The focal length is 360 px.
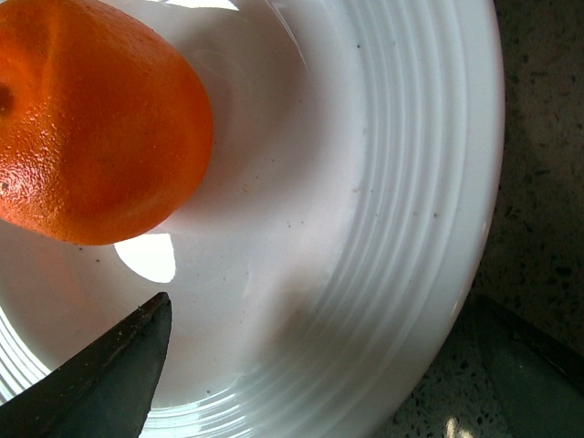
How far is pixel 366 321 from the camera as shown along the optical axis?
82 millimetres

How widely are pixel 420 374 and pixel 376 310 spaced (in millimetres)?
15

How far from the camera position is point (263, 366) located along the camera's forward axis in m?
0.104

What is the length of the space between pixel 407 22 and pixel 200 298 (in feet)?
0.351

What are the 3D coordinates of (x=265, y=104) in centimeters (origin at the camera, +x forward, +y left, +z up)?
(12.0, 0.9, 3.9)

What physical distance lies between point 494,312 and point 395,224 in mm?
40

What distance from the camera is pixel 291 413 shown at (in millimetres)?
90

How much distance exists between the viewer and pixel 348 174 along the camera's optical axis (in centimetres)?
8.9

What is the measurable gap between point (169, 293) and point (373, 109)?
100 millimetres

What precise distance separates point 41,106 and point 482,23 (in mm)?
96

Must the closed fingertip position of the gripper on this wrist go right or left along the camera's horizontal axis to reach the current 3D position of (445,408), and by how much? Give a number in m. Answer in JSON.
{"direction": "right", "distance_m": 0.037}

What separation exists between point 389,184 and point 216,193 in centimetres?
6.8

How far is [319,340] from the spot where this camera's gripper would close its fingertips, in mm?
12

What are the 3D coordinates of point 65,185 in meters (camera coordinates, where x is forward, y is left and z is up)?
(0.087, 0.055, 0.009)

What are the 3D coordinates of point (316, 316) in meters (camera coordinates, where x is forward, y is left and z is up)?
(0.093, -0.006, -0.024)

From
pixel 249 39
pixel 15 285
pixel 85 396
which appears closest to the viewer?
pixel 85 396

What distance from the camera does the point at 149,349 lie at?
0.285 ft

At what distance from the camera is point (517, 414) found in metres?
0.084

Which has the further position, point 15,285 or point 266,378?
point 15,285

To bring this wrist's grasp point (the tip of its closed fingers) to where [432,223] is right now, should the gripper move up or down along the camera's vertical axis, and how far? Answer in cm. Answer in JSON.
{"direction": "up", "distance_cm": 2.3}

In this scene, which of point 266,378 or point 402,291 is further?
point 266,378

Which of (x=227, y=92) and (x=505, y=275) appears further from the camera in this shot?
(x=227, y=92)

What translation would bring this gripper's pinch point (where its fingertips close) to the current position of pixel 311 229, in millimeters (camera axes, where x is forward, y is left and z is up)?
(14, 2, 21)

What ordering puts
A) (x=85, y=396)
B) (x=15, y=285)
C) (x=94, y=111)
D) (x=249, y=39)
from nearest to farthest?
(x=85, y=396), (x=94, y=111), (x=249, y=39), (x=15, y=285)

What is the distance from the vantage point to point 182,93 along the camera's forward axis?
10.4cm

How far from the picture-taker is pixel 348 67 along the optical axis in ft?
0.306

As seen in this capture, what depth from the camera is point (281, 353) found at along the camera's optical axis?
0.328 feet
